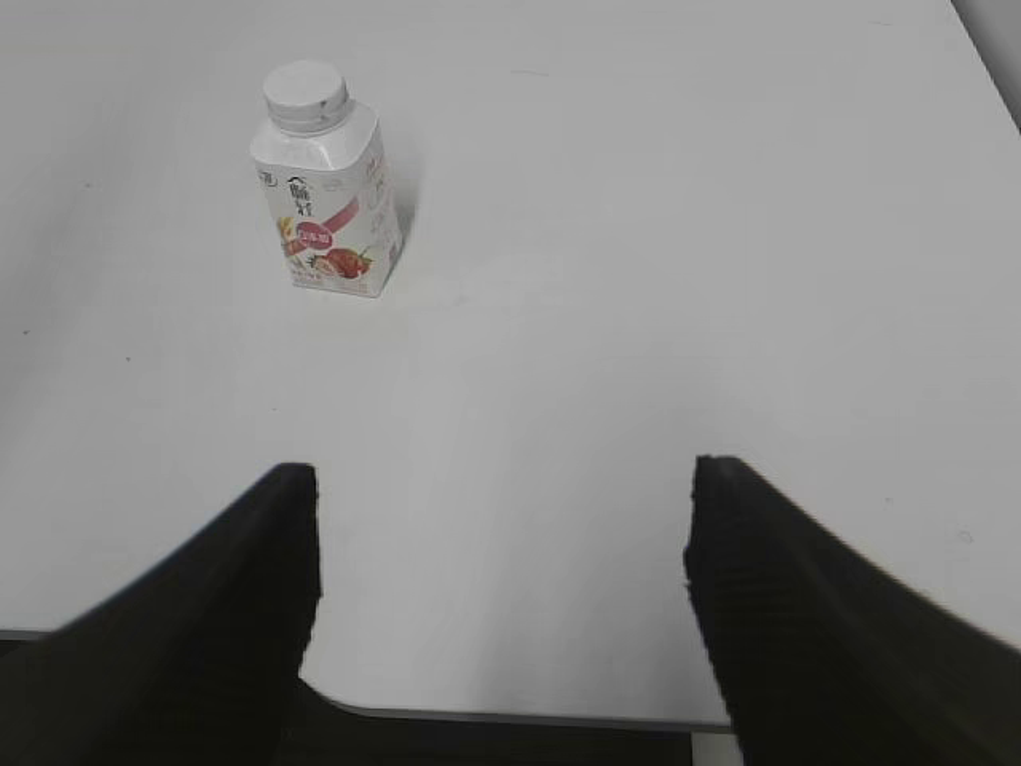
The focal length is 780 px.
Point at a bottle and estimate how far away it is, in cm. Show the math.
Pixel: (327, 201)
Opposite edges: (298, 61), (348, 294)
Size in pixels = √((348 − 298)² + (294 − 61)²) = 238 px
Actual size ≈ 13.1 cm
Depth = focal length × actual size / size in pixels = 780 × 13.1 / 238 = 42.9 cm
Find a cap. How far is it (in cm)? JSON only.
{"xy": [303, 93], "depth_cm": 36.7}
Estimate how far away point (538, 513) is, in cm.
37.8
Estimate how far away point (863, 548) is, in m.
0.362
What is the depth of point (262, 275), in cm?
47.6
